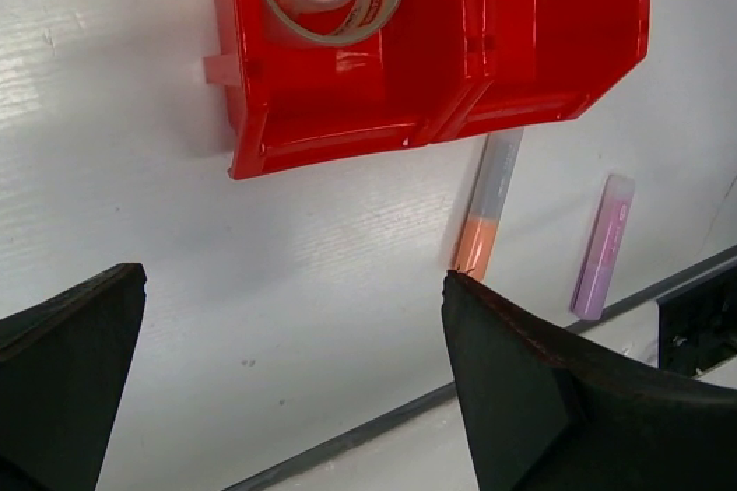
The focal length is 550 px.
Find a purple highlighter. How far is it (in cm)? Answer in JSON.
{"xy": [589, 298], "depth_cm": 43.9}
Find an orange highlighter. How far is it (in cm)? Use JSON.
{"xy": [502, 144], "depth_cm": 37.4}
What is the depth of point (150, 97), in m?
0.287
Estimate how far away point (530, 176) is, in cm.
40.3
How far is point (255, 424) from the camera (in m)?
0.358
